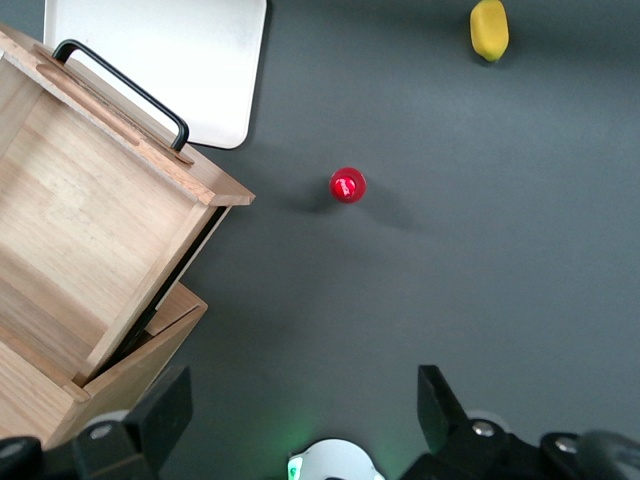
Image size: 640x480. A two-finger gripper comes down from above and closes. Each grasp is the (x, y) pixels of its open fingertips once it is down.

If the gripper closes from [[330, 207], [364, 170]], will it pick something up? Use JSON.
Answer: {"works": true}

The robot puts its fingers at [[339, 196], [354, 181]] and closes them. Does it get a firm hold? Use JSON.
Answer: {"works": false, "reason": "too_narrow"}

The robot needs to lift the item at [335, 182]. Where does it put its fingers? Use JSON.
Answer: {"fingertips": [[328, 171], [361, 203]]}

